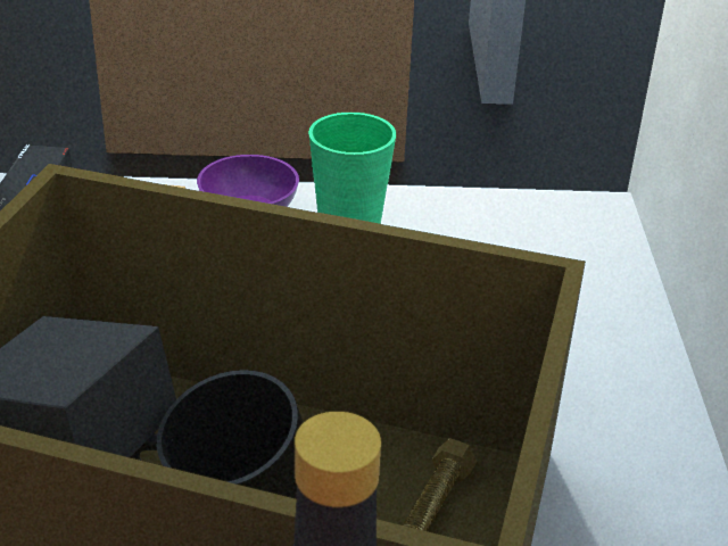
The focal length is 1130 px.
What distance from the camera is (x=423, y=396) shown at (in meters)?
0.806

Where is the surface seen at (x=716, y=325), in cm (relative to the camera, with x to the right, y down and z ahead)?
(26.1, 3.9, 84.7)

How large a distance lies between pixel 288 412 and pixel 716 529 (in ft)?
1.003

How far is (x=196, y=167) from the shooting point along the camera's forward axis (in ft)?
9.218

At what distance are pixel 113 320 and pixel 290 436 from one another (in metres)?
0.265

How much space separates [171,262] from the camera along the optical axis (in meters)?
0.802

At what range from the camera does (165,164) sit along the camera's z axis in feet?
9.247

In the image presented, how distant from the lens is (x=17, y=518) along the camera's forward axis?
1.970 ft

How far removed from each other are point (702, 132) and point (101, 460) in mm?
558

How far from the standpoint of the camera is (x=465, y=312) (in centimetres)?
75.4

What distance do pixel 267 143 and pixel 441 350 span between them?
2.110 m

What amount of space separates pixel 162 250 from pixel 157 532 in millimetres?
273

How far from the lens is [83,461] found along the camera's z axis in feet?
1.837

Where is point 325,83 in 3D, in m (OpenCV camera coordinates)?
(-0.093, -0.460, 2.734)

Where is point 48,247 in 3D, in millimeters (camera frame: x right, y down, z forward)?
(-225, -18, 795)

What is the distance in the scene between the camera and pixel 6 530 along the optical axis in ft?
2.002

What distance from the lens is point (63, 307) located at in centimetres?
83.5
